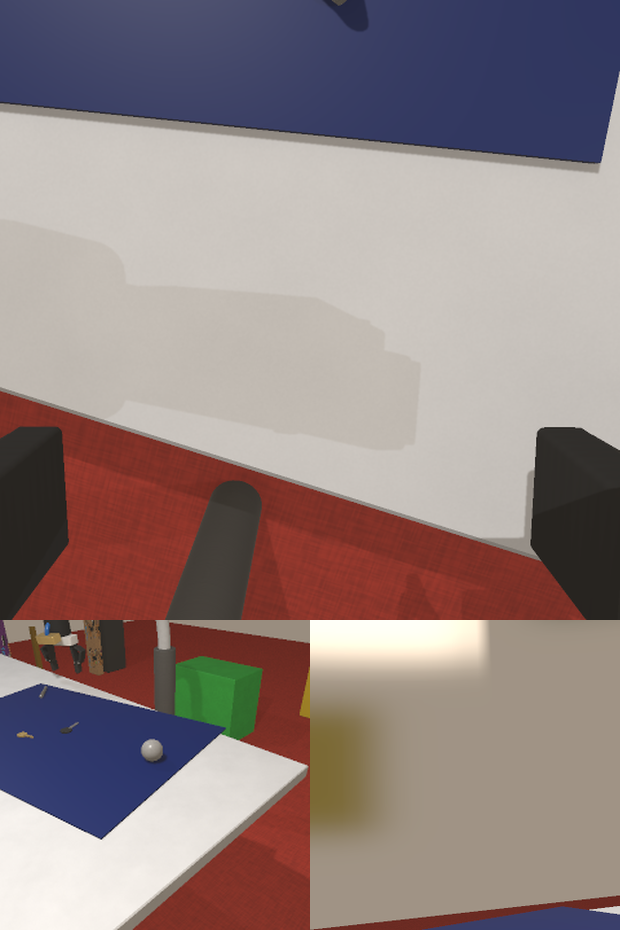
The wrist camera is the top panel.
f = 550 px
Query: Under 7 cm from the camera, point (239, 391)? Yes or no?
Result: no
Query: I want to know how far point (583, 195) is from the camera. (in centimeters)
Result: Roughly 12.5 cm.
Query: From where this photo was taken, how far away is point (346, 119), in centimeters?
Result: It's 12.0 cm away.
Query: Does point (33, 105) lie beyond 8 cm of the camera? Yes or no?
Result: yes
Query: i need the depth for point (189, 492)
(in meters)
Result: 0.934 m or so.
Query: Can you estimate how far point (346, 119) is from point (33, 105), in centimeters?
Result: Close to 7.1 cm.
